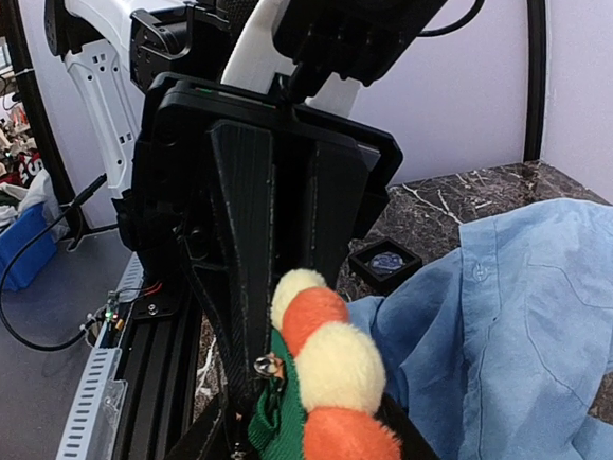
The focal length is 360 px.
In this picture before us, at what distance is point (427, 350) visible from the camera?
22.9 centimetres

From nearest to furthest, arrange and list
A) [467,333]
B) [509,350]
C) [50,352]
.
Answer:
[509,350], [467,333], [50,352]

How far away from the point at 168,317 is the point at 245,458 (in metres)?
0.381

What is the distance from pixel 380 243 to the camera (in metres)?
0.480

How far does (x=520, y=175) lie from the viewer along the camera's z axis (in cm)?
63.7

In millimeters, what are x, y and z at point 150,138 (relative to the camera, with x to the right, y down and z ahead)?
(-53, -31, 112)

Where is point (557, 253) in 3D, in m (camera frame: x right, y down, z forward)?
(0.174, 0.017, 0.210)

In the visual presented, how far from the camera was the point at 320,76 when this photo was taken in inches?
4.30

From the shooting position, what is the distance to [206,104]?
0.106 metres

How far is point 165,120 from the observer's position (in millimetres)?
104

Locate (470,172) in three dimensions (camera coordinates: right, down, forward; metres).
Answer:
(0.332, -0.116, 0.676)

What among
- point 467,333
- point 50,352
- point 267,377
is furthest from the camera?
point 50,352

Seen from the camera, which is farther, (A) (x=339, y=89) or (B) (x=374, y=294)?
(B) (x=374, y=294)

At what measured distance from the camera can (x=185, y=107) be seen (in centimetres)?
10.2

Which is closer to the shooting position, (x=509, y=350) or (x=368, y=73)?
(x=368, y=73)

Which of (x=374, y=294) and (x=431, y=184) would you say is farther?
(x=431, y=184)

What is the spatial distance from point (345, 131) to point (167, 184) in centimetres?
7.1

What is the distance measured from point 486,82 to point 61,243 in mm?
945

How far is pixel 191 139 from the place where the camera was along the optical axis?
110 millimetres

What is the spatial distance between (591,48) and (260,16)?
2.310ft

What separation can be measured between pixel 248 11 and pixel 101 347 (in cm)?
42.6

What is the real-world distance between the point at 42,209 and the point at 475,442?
0.758m

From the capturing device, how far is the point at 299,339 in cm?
6.8
